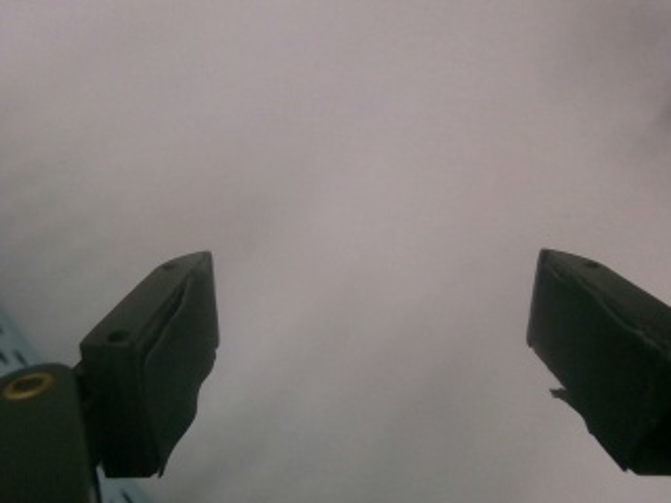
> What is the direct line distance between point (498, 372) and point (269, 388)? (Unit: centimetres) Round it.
11 centimetres
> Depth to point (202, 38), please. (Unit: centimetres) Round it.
23 centimetres
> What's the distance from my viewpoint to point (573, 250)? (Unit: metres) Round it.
0.24 metres
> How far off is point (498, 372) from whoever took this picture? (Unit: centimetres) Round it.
21 centimetres
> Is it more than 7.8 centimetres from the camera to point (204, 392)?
yes
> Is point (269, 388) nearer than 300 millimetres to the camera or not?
yes
